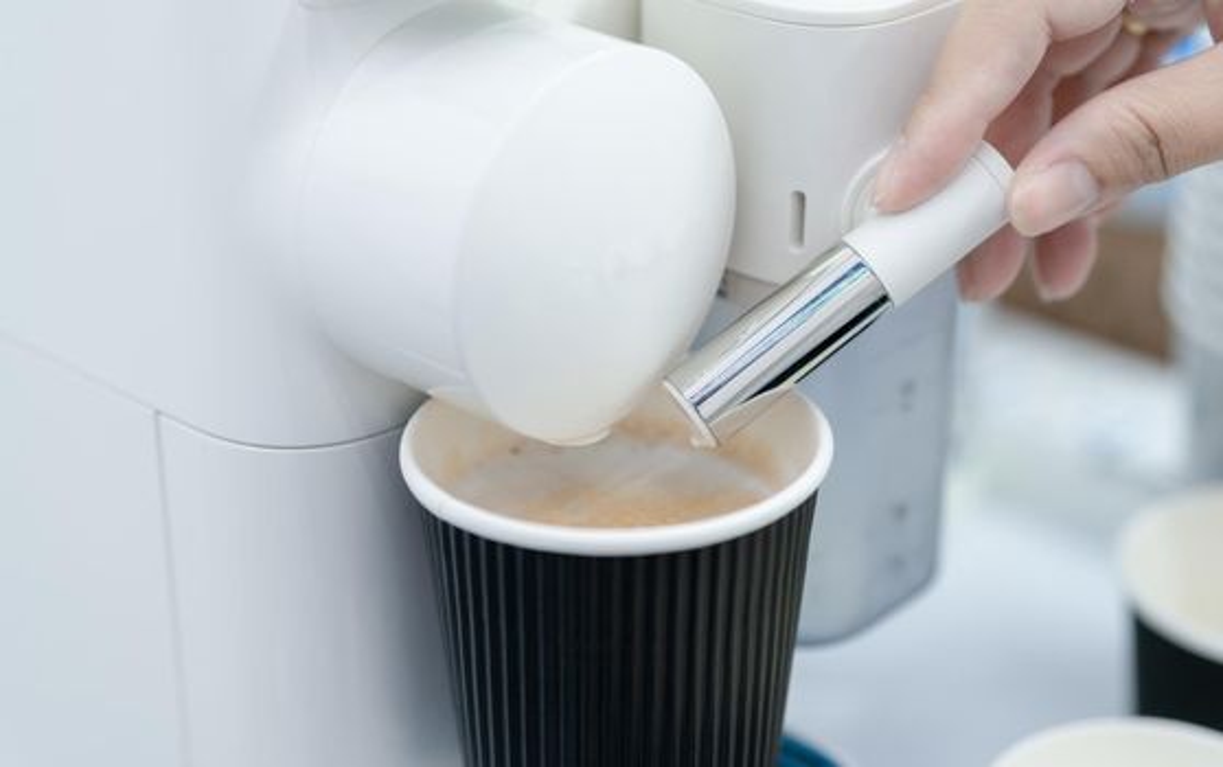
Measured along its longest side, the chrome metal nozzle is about 4.6 centimeters.
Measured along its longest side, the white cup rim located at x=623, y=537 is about 7.4 centimeters.
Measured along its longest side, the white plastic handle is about 3.5 centimeters.
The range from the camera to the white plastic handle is 53.7 centimeters.
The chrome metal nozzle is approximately 1.7 centimeters in width.
